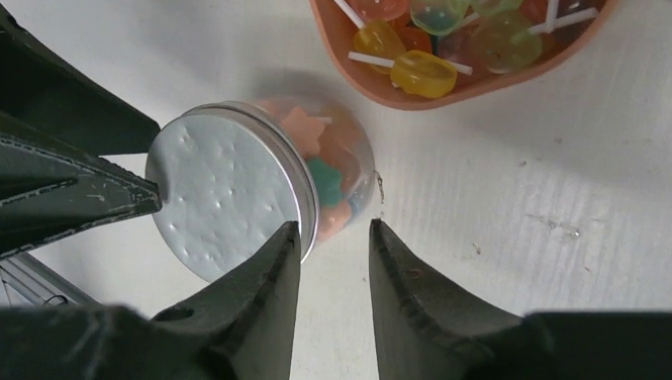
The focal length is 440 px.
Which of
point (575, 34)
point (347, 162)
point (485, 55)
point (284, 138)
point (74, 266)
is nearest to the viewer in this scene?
point (575, 34)

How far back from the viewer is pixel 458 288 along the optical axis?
9.0 centimetres

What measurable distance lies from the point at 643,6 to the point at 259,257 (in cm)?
14.6

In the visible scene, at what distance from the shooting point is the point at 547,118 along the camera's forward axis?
0.17 m

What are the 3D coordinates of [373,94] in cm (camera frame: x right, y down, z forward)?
(1.4, -3.5, 15.9)

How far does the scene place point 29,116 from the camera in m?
0.20

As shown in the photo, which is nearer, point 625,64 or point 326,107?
point 625,64

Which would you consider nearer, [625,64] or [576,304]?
[625,64]

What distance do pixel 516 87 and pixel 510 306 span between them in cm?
10.1

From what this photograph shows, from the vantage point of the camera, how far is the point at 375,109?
0.21 m

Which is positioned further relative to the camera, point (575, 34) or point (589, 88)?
point (589, 88)

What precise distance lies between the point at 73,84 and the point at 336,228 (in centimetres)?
14.1

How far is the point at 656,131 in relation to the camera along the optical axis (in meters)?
0.15

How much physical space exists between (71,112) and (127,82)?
0.401 ft

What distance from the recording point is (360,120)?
0.22 meters

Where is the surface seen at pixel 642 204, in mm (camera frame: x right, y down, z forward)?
(113, 5, 159)

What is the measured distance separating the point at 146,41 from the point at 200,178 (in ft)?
0.53

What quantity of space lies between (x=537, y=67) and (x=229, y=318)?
111 millimetres

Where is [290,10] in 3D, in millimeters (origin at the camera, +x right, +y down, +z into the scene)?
(-23, -91, 219)

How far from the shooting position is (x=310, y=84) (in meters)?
0.23

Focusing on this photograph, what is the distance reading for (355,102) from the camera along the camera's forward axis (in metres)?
0.21

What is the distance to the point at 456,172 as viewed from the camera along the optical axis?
19.7 cm

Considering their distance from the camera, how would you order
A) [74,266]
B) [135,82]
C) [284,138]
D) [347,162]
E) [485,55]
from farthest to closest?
[74,266] → [135,82] → [347,162] → [284,138] → [485,55]
